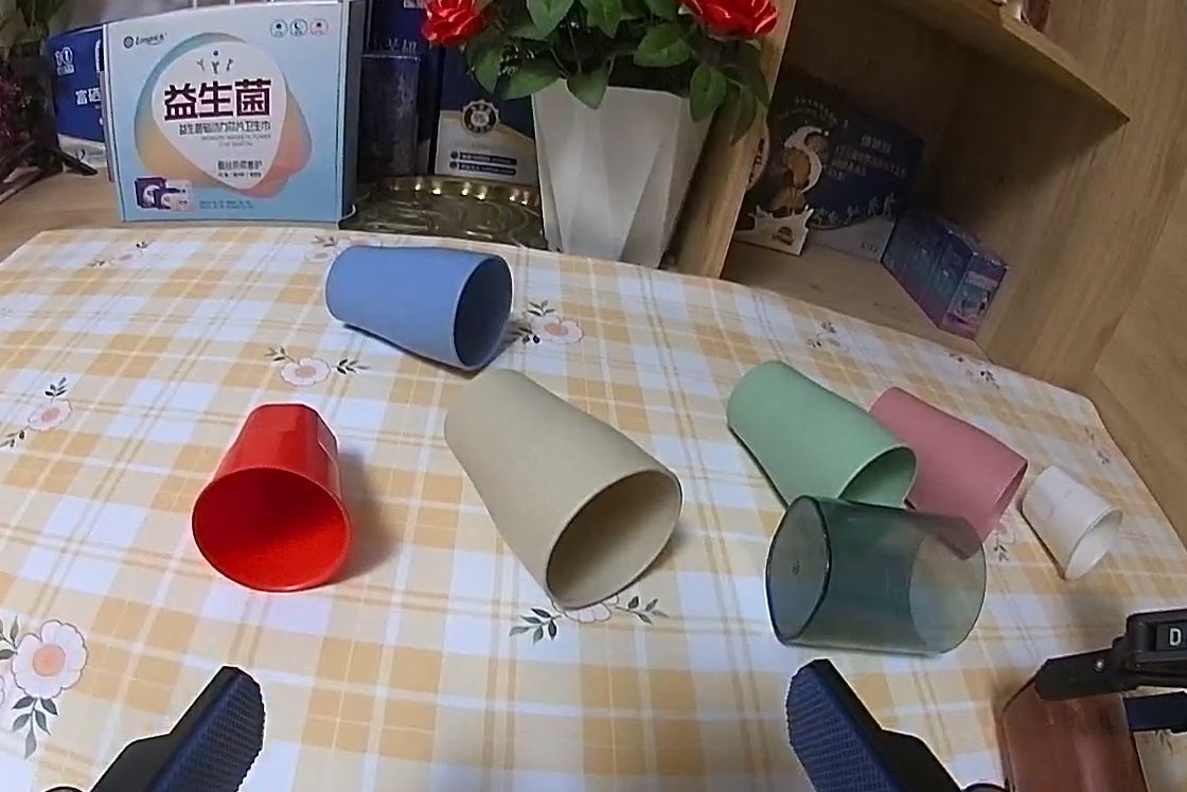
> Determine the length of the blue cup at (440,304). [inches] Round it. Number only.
5
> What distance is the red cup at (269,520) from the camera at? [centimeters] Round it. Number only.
28
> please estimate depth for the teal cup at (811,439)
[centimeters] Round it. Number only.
31
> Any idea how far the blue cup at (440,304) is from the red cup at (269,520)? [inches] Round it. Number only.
6
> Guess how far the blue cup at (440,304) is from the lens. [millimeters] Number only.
350
